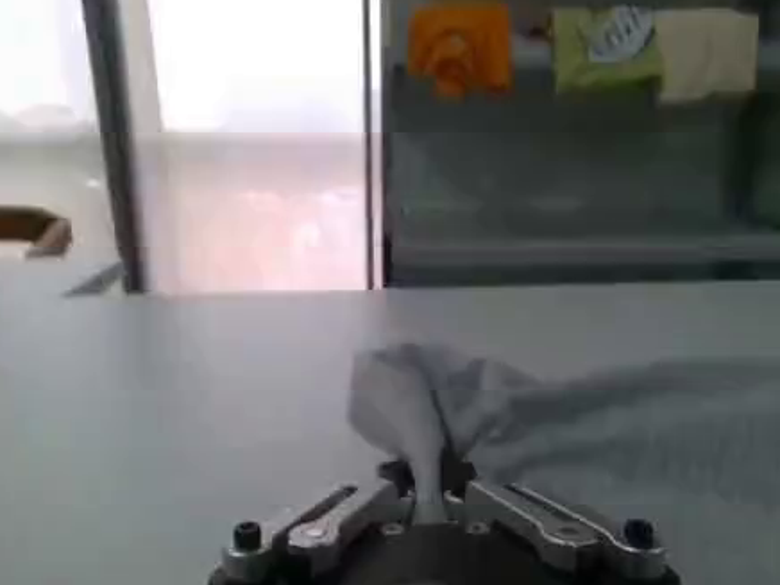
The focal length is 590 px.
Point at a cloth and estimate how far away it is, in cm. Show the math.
Pixel: (460, 54)
Opposite edges: (407, 51), (511, 47)
Apparent span = sqrt((511 - 407)^2 + (51 - 47)^2) = 104 px
Real span ≈ 18.2 cm
Distance from the camera = focal length * real span / apparent span = 590 * 18.2 / 104 = 103.2 cm
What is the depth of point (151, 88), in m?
1.57
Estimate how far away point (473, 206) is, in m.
1.48
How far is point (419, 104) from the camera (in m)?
1.40
